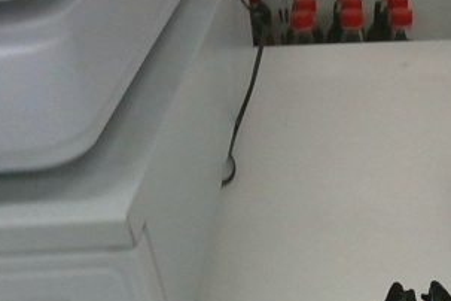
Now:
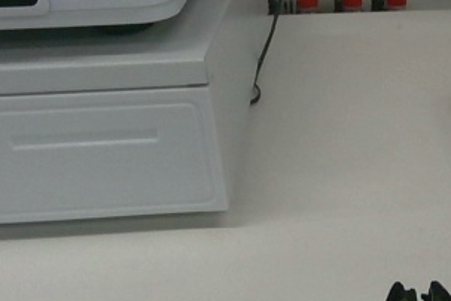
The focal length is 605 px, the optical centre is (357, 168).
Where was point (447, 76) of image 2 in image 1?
out of view
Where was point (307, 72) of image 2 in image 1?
[294, 133]
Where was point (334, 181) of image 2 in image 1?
out of view
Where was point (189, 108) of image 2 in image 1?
[112, 273]
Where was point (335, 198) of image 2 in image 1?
out of view
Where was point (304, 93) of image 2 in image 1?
[289, 166]
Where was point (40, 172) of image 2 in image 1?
out of view
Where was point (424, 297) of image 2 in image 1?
on the gripper
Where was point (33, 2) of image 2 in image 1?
out of view
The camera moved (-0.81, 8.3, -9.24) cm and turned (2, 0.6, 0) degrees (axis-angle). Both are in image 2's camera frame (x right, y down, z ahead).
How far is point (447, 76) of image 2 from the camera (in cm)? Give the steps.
Same point in image 1: out of view, so can't triangulate
Depth by eye ≈ 58.2 cm
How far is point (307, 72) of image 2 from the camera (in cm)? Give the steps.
Same point in image 1: (294, 133)
Lens distortion: small
Without the rotation = (294, 133) rotated by (-2, -0.6, 0) degrees = (288, 154)
Disparity in y = 154 - 72 = 82 px
Pixels from centre = 154 - 168 = -14 px
Depth = (focal length × move down - pixels from centre × move ahead) / disparity = (605 × 8.3 - (-14) × (-9.24)) / 82 = (5021.5 - 129.36) / 82 = 4892.14 / 82 = 59.7 cm
